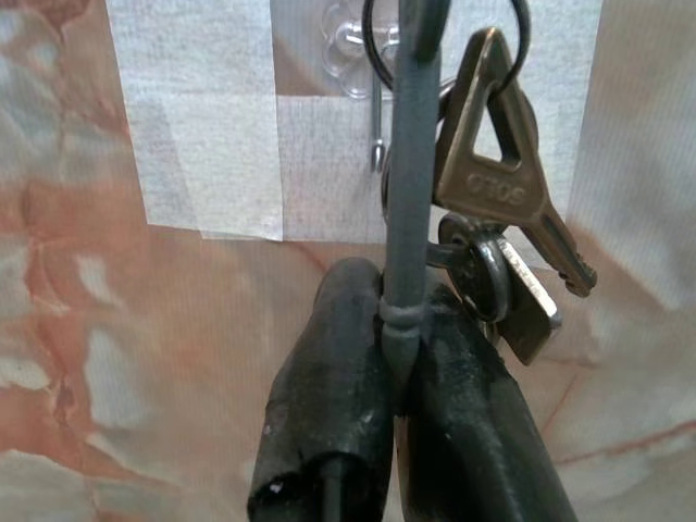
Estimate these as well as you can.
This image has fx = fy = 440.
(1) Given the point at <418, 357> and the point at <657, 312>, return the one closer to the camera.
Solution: the point at <418, 357>
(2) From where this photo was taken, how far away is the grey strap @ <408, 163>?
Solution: roughly 5.9 cm
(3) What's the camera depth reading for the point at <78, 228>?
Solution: roughly 17.9 cm
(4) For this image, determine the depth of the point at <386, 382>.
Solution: roughly 6.1 cm
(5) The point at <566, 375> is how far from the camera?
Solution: roughly 17.4 cm
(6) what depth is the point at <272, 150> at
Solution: roughly 15.7 cm
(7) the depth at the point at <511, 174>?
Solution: roughly 7.4 cm
